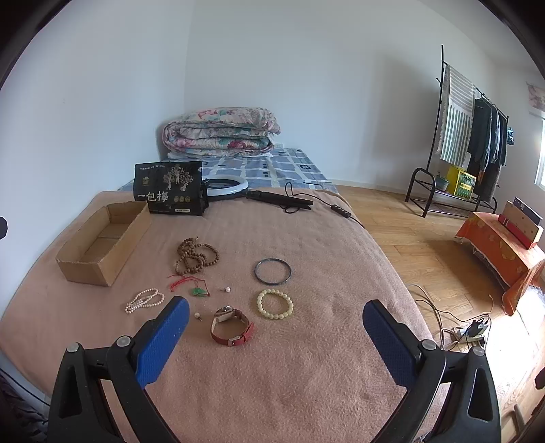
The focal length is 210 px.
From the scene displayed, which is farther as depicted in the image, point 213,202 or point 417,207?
point 417,207

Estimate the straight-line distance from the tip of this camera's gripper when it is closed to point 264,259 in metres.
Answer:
0.291

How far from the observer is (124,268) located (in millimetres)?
358

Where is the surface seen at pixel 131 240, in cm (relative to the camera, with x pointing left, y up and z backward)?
(32.0, -0.7, -39.3)

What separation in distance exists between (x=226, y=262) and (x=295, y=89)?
1633mm

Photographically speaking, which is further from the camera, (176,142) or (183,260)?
(176,142)

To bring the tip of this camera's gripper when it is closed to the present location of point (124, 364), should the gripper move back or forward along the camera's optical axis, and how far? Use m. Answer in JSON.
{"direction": "back", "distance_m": 0.079}

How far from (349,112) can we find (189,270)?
5.982ft

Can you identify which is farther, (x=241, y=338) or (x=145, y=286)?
(x=145, y=286)

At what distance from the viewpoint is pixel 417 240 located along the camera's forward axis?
116.7 centimetres

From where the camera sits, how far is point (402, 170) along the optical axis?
1813 millimetres

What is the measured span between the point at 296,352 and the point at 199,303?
0.565ft

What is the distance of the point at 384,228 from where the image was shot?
4.164ft

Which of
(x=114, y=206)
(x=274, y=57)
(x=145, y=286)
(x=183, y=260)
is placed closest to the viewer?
(x=145, y=286)

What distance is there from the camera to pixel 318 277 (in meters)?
0.392

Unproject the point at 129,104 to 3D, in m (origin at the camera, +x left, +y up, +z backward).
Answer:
(0.727, 0.666, -0.701)

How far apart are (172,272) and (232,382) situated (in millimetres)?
241

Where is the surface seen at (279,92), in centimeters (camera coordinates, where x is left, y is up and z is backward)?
(-4.3, 118.3, -141.9)

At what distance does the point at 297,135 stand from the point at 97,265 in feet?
5.640

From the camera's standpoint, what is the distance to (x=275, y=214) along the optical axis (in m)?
0.597

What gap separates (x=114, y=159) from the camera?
70.9cm

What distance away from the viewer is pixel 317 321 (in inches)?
12.04

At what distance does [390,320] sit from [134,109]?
1254 millimetres

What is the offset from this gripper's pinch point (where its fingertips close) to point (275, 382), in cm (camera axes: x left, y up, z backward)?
(0.0, -15.0, -9.2)

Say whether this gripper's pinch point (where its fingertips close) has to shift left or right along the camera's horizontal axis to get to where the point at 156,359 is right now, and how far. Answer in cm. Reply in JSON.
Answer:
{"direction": "left", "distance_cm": 5.1}

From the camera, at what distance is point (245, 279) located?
37.5cm

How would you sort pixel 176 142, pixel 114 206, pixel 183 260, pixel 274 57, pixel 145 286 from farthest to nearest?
pixel 274 57
pixel 176 142
pixel 114 206
pixel 183 260
pixel 145 286
